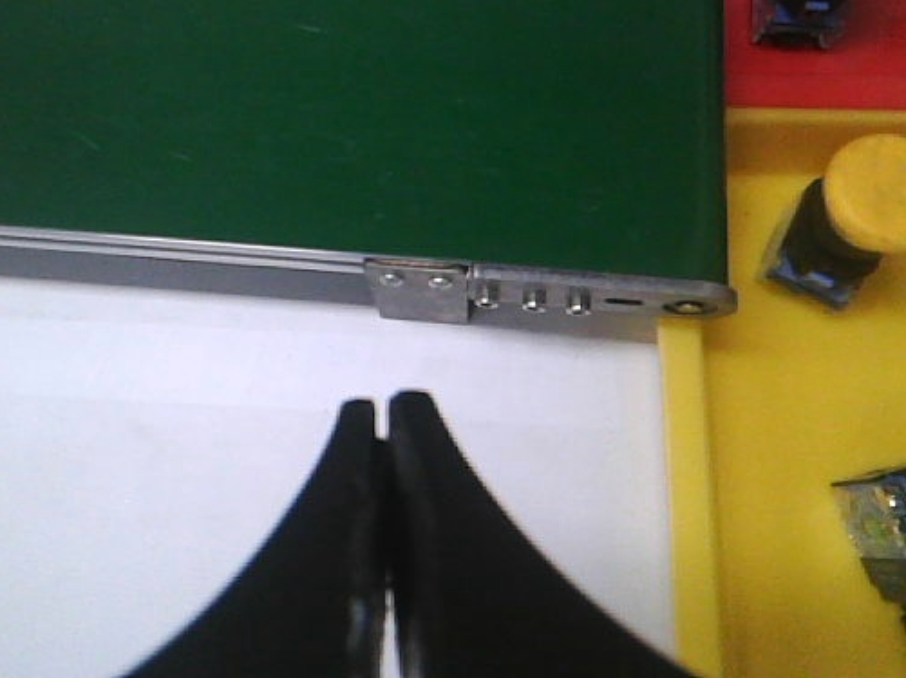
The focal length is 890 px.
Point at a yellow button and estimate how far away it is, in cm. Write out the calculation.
Position in the image: (888, 185)
Edges: (891, 134), (891, 252)
Size in the image = 252 - 134 = 118 px
Actual size: about 3.6 cm
Distance = focal length * actual size / size in the image = 890 * 3.6 / 118 = 27.2 cm
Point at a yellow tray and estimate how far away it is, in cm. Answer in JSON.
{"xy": [796, 396], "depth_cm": 32.0}
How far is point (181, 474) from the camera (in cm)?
32.8
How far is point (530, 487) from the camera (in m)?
0.318
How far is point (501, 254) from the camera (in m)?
0.274
